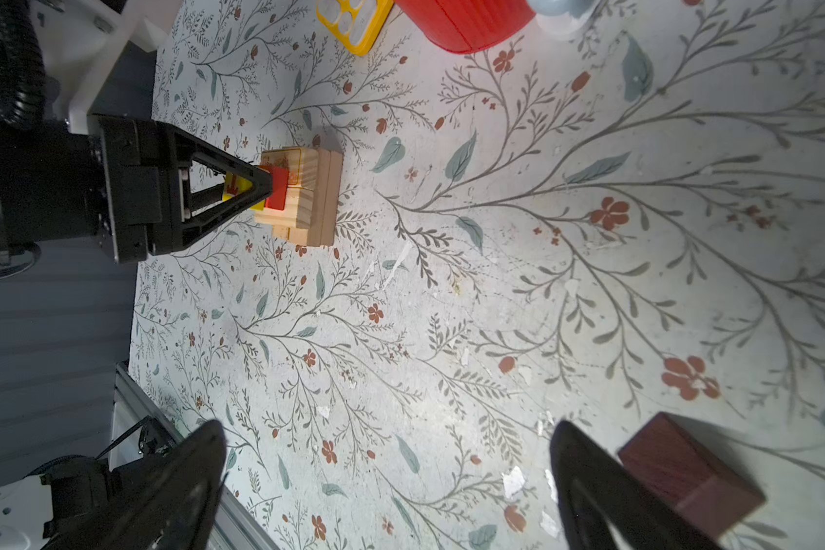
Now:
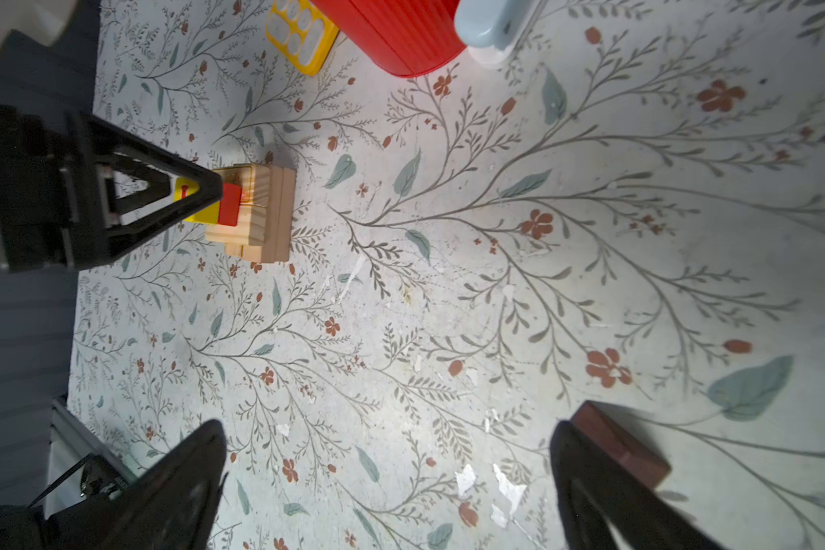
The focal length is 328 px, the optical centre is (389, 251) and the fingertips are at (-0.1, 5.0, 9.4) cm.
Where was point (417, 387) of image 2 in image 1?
[463, 382]
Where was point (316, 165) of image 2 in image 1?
[363, 148]
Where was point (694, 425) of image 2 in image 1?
[800, 452]
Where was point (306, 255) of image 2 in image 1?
[351, 240]
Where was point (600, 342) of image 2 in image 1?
[681, 348]
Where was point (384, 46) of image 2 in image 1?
[444, 19]
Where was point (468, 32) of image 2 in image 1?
out of view
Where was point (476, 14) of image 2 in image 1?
out of view
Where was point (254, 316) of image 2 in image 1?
[297, 299]
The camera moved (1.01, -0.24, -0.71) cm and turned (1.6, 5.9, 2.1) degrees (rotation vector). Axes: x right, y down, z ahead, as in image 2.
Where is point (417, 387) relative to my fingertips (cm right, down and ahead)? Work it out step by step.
Same point in image 1: (463, 382)
Lens distortion: small
Corrected for the turn = (463, 382) rotated by (-1.6, -5.9, -2.1) degrees = (434, 388)
Disparity in x = 434 - 417 = 17 px
Pixels from centre = 434 - 389 = 45 px
Depth = (focal length * move right - pixels from centre * move ahead) / disparity = (328 * 1.01 - 45 * (-0.71)) / 17 = (331.28 - (-31.95)) / 17 = 363.23 / 17 = 21.4 cm
Right of the camera: about 1.8 cm
Down from the camera: about 8.4 cm
Offset = (right, down, depth) - fingertips = (1.8, 8.4, 21.4) - (-0.1, 5.0, 9.4) = (1.9, 3.4, 12.0) cm
If I closed now, would that point be between the fingertips? no
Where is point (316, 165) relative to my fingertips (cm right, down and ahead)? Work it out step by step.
Same point in image 1: (363, 148)
Lens distortion: small
Corrected for the turn = (363, 148) rotated by (-1.6, -5.9, -2.1) degrees = (325, 158)
Disparity in x = 325 - 316 = 9 px, too small to triangulate
Estimated depth: about 27.4 cm
Right of the camera: about -6.2 cm
Down from the camera: about -6.7 cm
Offset = (right, down, depth) - fingertips = (-6.2, -6.7, 27.4) - (-0.1, 5.0, 9.4) = (-6.1, -11.7, 18.0) cm
If I closed now, would that point be between the fingertips? no
